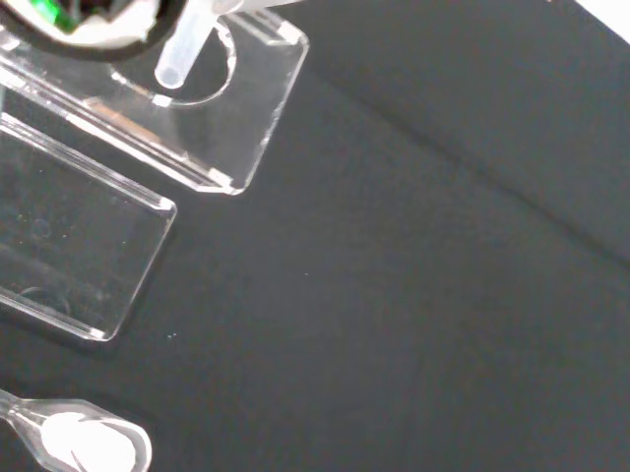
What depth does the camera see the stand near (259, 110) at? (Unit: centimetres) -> ~22.2 centimetres.
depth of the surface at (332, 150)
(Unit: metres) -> ~0.485 metres.
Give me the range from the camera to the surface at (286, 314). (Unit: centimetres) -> ~41.3 centimetres.
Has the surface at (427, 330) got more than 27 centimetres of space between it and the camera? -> Yes.
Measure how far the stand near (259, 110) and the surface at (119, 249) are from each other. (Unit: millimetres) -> ~186 millimetres.
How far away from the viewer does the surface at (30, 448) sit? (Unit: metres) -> ~0.310 metres.
